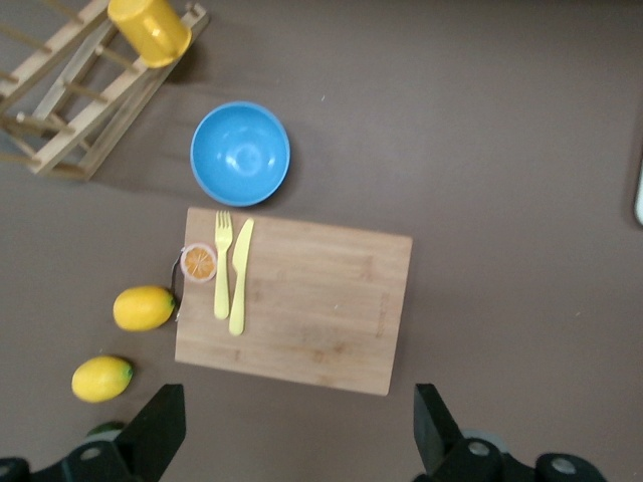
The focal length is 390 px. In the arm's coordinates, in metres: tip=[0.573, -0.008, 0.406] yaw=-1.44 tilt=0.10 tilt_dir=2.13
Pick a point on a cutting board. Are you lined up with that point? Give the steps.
Cutting board: at (327, 285)
Where the gripper would land: (343, 251)
Error right in the picture ≈ -0.026 m
Error up in the picture ≈ -0.050 m
Picture right, in the arm's axes = (cos(yaw), sin(yaw)) = (cos(-1.44), sin(-1.44)) = (0.130, -0.991)
Picture up, in the arm's axes = (-sin(yaw), cos(yaw)) = (0.991, 0.130)
Move = error right × picture right + error up × picture up = -0.026 × (0.130, -0.991) + (-0.050) × (0.991, 0.130) = (-0.053, 0.019) m
New position = tip + move = (0.573, -0.008) + (-0.053, 0.019) = (0.520, 0.011) m
Distance to move = √((-0.053)² + 0.019²) = 0.056 m
Lined up (within 0.02 m)? 0.056 ≥ 0.02, so no
